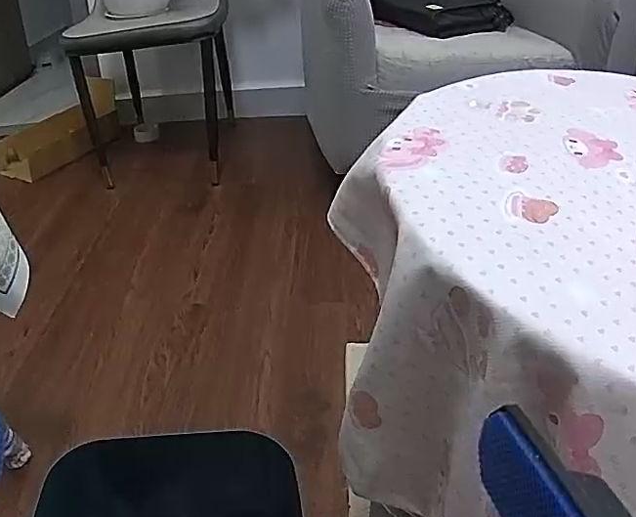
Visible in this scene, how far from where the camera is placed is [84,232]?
4.497ft

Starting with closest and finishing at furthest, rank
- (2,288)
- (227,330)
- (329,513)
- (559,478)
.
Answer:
(559,478) → (2,288) → (329,513) → (227,330)

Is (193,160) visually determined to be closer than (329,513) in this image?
No

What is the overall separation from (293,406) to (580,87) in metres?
0.616

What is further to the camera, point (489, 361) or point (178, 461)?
point (178, 461)

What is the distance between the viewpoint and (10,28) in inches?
97.62

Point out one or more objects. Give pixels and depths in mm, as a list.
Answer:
- grey armchair (456,61): 1198 mm
- dark teal bin (86,499): 512 mm
- plant (149,1): 1405 mm

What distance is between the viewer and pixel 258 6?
173.7cm

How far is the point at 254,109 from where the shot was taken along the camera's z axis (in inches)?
75.23

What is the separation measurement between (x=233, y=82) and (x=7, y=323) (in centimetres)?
111.8

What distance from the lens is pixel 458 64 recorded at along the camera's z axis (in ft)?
3.942

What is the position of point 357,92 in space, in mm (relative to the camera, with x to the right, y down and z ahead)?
(86, -341, 1210)

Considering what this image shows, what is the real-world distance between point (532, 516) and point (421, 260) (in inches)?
9.01

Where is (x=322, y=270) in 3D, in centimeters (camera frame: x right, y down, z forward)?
(1.0, 2.3, 120.6)

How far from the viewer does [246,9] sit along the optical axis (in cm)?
174.4

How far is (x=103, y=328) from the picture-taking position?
106.9cm

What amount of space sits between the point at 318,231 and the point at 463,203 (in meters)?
0.976

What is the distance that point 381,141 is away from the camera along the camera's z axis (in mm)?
438
